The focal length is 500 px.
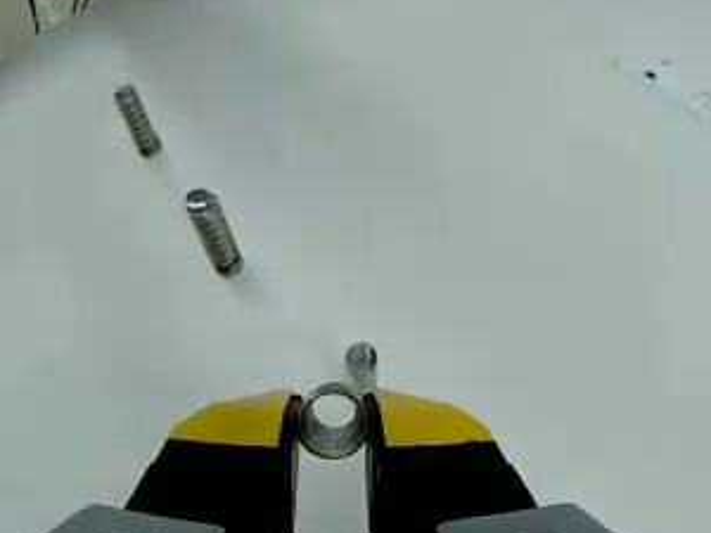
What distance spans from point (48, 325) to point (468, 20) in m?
0.391

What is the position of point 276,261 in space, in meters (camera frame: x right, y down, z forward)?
(-0.042, -0.002, 0.268)

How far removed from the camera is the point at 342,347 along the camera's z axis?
9.47 inches

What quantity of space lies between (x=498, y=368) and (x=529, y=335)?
0.024 m

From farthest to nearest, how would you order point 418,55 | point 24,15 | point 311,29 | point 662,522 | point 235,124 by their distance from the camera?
point 24,15 > point 311,29 > point 418,55 > point 235,124 > point 662,522

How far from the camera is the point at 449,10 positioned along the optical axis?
1.288 ft

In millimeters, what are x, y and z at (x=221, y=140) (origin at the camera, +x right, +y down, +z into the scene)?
(-89, -83, 319)

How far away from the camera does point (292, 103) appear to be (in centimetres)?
33.5

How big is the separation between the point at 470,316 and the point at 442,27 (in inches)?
10.19

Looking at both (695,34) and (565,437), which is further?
(695,34)

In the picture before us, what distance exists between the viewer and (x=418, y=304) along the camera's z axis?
9.86 inches

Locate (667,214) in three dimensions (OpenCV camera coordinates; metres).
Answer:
(0.194, -0.024, 0.268)

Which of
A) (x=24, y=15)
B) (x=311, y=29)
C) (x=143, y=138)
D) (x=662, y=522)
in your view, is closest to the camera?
(x=662, y=522)

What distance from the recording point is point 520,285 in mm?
252

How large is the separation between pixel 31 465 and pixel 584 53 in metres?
0.472

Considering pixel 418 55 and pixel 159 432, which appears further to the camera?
pixel 418 55

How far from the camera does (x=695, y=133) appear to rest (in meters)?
0.301

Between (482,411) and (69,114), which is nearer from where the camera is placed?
(482,411)

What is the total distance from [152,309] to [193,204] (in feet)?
0.239

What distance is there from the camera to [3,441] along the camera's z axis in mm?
210

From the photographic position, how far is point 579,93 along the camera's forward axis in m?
0.327

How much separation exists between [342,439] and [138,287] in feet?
0.617

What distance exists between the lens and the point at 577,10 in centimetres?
39.1
